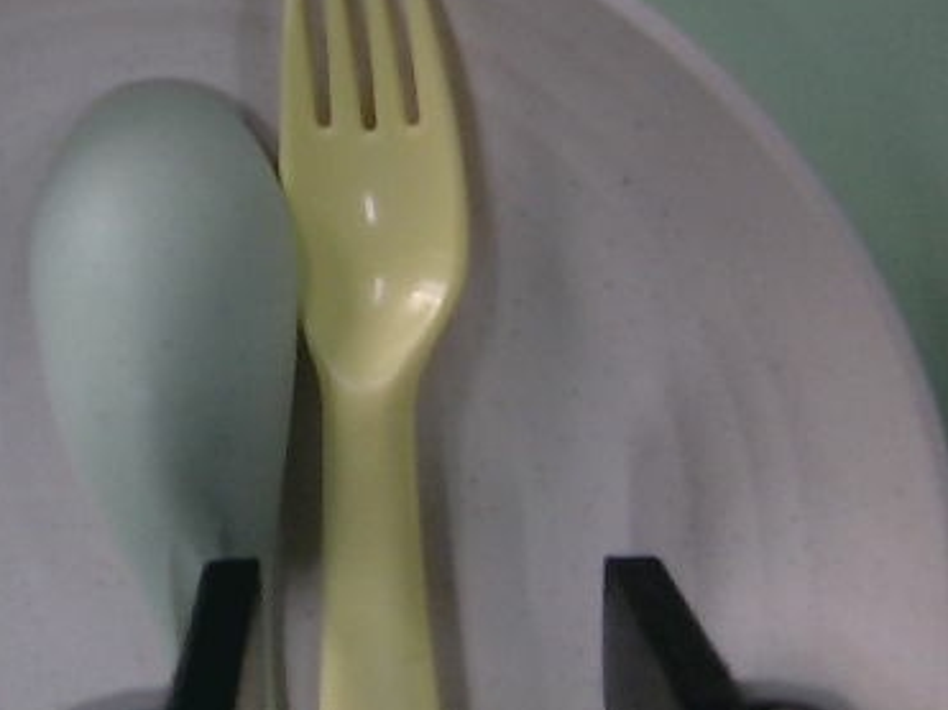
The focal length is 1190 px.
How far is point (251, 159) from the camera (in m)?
0.161
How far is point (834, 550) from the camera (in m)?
0.153
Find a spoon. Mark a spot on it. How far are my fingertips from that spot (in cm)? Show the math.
Where the fingertips would meet: at (430, 627), depth ≈ 16.0 cm
Spoon: at (164, 259), depth ≈ 15.4 cm
Forward = object depth − fingertip depth = 15.4 − 16.0 = -0.6 cm
Right of the fingertips ≈ -3.5 cm
Down from the fingertips ≈ -5.0 cm
Straight-line distance = √(forward² + right² + down²) = √((-0.6)² + (-3.5)² + (-5.0)²) = 6.1 cm
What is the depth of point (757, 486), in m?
0.160
